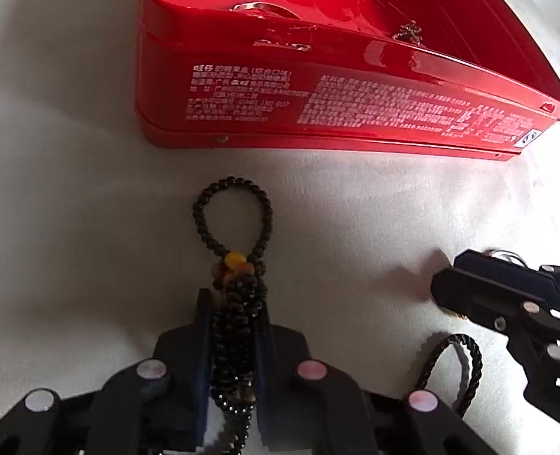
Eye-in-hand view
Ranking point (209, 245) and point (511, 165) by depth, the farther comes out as point (511, 165).
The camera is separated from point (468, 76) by 12.6 cm.
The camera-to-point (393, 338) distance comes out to 14.1 cm.
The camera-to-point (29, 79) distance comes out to 12.7 cm.
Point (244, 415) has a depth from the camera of 11.2 cm.
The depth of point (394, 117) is 14.7 cm.
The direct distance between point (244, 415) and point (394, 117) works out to 13.1 cm.
